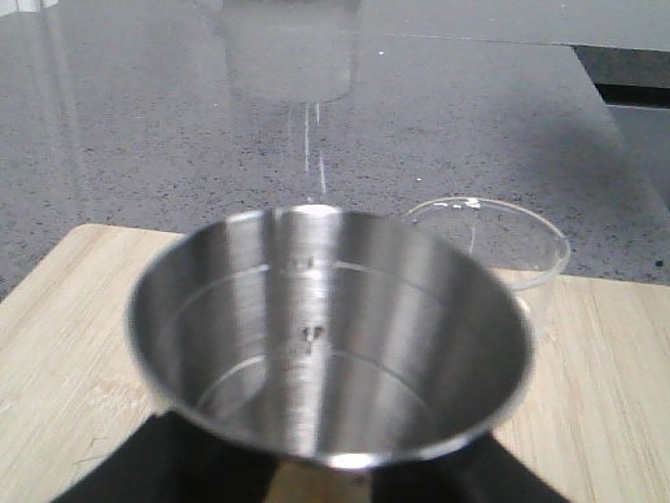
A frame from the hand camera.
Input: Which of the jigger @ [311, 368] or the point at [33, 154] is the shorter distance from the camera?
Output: the jigger @ [311, 368]
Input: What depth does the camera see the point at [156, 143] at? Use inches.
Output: 17.1 inches
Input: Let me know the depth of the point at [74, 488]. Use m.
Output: 0.073 metres
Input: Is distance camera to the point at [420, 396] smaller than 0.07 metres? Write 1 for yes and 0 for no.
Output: 0
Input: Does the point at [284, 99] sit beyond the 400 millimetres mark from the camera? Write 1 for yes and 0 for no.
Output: 1
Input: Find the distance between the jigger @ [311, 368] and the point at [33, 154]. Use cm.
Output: 34.6 centimetres
